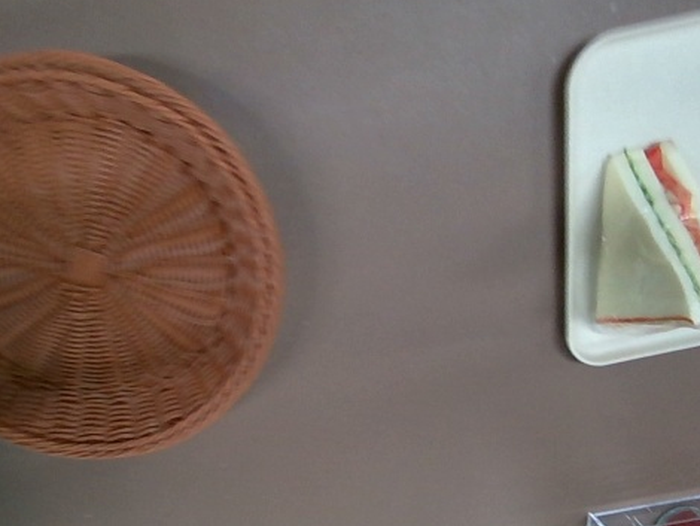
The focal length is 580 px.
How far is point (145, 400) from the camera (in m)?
0.48
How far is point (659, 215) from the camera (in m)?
0.42
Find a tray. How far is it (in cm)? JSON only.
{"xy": [669, 78], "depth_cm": 43.1}
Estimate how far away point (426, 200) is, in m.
0.46
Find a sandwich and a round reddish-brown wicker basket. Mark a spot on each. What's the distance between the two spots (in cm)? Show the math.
Sandwich: pixel (666, 270), depth ≈ 42.2 cm
Round reddish-brown wicker basket: pixel (73, 271), depth ≈ 44.8 cm
Offset across the image ≈ 44.5 cm
Depth offset = 44.8 − 42.2 = 2.6 cm
Total distance = √(offset across the image² + depth offset²) = √(44.5² + 2.6²) = 44.6 cm
